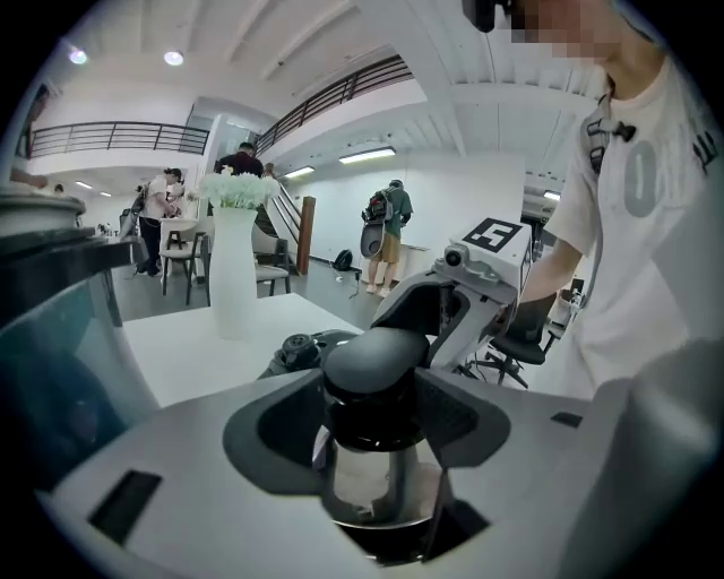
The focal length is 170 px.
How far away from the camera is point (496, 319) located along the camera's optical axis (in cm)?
13.7

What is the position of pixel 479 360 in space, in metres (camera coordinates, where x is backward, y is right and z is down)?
(-1.481, 1.140, 0.739)

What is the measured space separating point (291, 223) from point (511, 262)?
3399 mm

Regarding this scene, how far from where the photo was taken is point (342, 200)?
11.606 ft

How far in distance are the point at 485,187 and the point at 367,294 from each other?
2.43 m

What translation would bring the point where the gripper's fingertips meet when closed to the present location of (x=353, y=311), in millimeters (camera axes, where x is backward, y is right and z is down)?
(-1747, -151, 210)

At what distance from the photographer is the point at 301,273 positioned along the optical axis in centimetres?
269.5

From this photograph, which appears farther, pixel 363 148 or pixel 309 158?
pixel 309 158

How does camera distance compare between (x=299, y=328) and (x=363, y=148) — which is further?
(x=363, y=148)

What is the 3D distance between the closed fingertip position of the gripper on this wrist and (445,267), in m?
0.13

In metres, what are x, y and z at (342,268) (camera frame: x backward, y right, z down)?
(-3.616, -0.521, -0.408)

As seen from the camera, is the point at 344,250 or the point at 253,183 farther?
the point at 344,250

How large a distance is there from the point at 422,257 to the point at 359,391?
2.54m

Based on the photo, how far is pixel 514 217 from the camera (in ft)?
6.25

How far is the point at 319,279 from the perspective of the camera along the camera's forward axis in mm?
2690

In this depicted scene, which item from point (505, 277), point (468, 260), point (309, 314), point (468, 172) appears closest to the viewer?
point (505, 277)

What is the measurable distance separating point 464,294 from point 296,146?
3.96 meters

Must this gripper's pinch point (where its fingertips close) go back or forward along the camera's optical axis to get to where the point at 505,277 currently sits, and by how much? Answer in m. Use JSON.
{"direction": "forward", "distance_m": 0.029}

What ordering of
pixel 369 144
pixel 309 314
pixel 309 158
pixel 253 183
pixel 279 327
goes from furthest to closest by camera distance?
pixel 309 158 > pixel 369 144 > pixel 309 314 > pixel 279 327 > pixel 253 183

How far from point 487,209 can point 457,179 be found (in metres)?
0.67

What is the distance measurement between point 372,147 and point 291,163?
2254 millimetres

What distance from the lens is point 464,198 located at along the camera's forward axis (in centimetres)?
224.6

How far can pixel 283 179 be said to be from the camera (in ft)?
13.98

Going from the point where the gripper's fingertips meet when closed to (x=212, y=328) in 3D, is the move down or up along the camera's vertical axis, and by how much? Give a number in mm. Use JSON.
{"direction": "down", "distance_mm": 31}

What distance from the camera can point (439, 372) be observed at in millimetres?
79

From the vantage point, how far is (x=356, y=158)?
266.9cm

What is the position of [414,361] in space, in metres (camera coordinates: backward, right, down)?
(-0.107, 0.032, 0.049)
